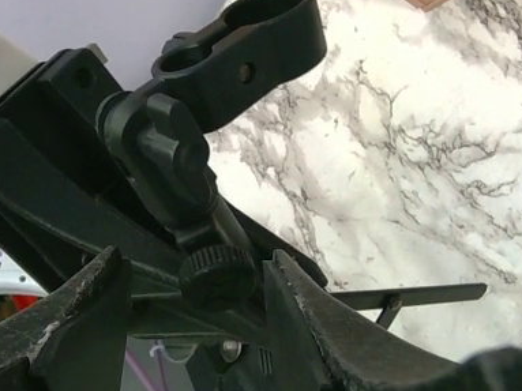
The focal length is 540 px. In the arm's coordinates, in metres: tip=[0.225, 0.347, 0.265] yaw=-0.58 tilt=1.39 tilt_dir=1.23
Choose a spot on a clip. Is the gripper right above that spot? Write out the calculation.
Clip: at (247, 45)
Going straight down, the gripper lands at: (195, 261)
Offset right in the image ≈ 0.032 m
Offset up in the image ≈ 0.051 m
Image right, in the arm's axes = (cos(yaw), sin(yaw)) = (cos(-0.58), sin(-0.58)) = (0.836, -0.548)
Image up, in the arm's axes = (-sin(yaw), cos(yaw)) = (0.548, 0.836)
Move = offset right * image right + offset up * image up = 0.032 * (0.836, -0.548) + 0.051 * (0.548, 0.836) = (0.055, 0.025) m
Target = tip + move = (0.225, 0.347) + (0.055, 0.025) = (0.280, 0.372) m
Length of the move = sqrt(0.055^2 + 0.025^2) = 0.060 m
Lined up (within 0.02 m)? 0.060 >= 0.02, so no
